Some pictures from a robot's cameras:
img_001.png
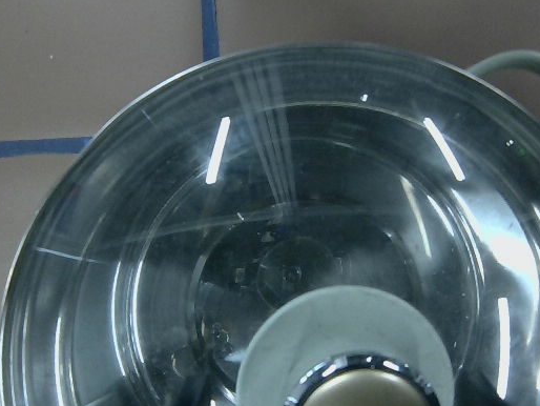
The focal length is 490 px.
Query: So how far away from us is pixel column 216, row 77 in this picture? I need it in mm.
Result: 180 mm
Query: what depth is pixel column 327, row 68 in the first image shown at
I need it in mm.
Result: 184 mm
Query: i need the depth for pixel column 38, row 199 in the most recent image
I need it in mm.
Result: 311 mm
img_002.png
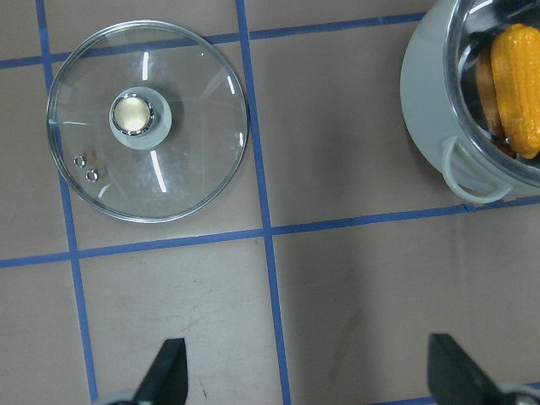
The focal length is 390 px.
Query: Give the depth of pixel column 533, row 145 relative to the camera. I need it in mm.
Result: 403 mm
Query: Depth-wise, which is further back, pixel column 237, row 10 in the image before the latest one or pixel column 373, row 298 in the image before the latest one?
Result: pixel column 237, row 10 in the image before the latest one
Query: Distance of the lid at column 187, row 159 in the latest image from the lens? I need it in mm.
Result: 480 mm
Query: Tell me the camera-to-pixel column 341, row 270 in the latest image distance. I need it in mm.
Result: 488 mm
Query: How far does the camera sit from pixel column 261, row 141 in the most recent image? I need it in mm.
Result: 479 mm
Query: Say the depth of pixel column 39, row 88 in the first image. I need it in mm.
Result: 308 mm
